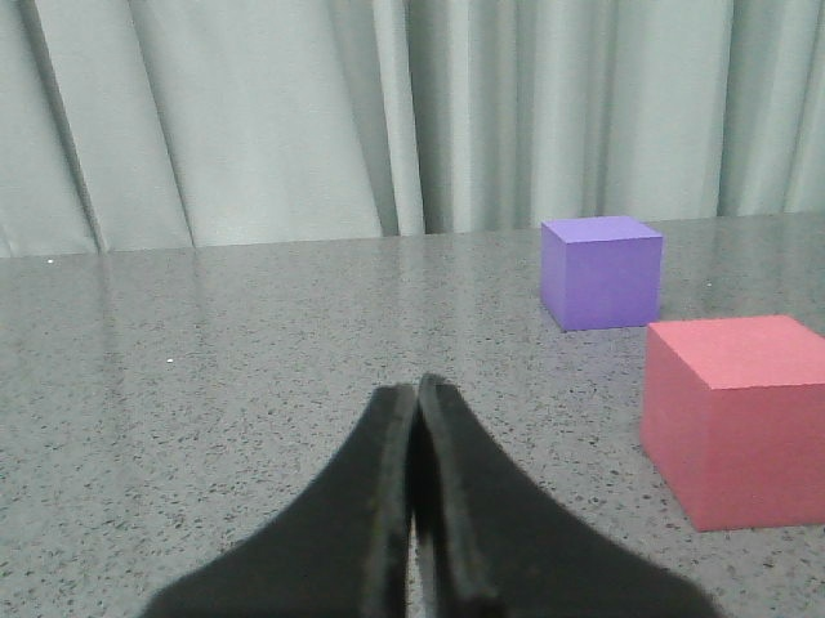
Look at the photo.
Input: will need to grip the purple cube near 602,271, how wide is it
Give it in millimetres.
Output: approximately 80 mm
Input: Need to know the nearer one: the purple cube near 602,271 or the pink-red cube near 737,417.
Output: the pink-red cube
